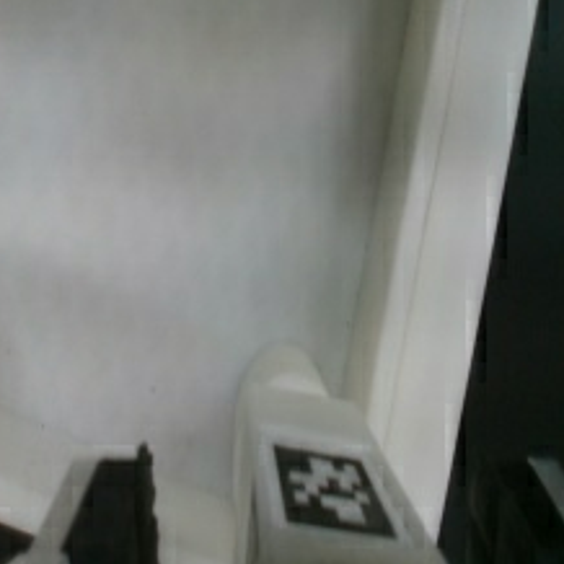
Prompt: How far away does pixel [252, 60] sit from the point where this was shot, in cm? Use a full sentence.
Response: Pixel [252, 60] lies at roughly 13 centimeters from the camera.

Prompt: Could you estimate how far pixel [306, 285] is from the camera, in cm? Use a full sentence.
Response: From the lens, pixel [306, 285] is about 14 centimeters away.

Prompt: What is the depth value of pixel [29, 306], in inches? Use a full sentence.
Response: Pixel [29, 306] appears at a camera distance of 5 inches.

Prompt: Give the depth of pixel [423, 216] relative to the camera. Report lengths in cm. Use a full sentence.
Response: From the viewpoint of this photo, pixel [423, 216] is 12 centimeters away.

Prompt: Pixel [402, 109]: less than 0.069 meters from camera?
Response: Nope

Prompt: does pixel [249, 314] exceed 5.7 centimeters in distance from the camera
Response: Yep

